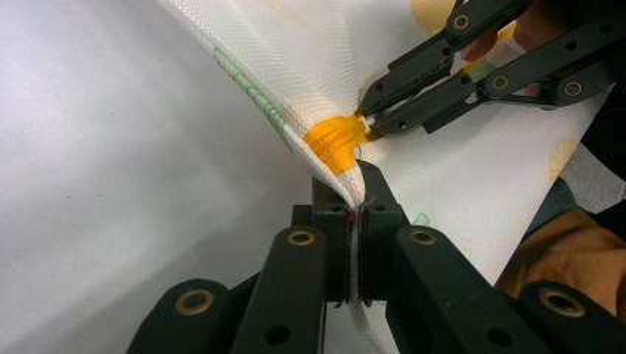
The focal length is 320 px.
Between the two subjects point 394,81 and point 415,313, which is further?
point 394,81

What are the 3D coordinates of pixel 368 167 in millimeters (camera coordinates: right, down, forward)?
(19, -3, 111)

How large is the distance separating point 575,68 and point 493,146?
0.239 ft

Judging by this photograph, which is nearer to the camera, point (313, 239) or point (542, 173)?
point (313, 239)

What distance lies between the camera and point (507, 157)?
193 millimetres

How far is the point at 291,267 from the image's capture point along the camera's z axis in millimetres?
63

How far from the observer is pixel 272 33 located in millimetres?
159

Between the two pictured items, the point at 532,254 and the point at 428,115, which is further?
the point at 532,254

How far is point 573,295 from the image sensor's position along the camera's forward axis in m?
0.057

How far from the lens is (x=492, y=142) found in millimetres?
194

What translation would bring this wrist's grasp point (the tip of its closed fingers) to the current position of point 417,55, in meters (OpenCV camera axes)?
(0.037, -0.062, 0.029)

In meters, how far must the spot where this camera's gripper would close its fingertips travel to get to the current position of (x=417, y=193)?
0.070

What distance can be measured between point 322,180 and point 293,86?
0.122 feet

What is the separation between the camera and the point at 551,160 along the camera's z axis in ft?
0.671

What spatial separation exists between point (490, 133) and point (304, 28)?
128 mm

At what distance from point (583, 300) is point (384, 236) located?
3.9 cm

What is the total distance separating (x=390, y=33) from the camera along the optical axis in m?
0.199

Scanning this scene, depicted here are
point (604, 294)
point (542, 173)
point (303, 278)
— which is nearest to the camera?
point (303, 278)

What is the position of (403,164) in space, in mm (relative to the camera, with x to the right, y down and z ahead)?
(49, -7, 172)

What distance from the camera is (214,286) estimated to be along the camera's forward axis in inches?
2.40

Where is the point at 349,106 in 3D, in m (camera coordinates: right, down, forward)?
(0.018, -0.035, 0.160)

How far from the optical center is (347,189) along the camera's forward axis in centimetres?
8.9

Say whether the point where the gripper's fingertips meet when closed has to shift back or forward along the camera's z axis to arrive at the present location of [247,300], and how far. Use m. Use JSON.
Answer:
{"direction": "back", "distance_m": 0.047}

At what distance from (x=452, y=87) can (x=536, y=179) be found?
103 mm

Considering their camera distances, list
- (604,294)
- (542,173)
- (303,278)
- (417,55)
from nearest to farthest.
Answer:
(303,278)
(417,55)
(542,173)
(604,294)

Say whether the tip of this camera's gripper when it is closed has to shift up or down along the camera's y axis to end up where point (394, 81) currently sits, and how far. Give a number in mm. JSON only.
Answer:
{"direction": "up", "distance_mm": 51}

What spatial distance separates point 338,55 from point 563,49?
0.097 meters
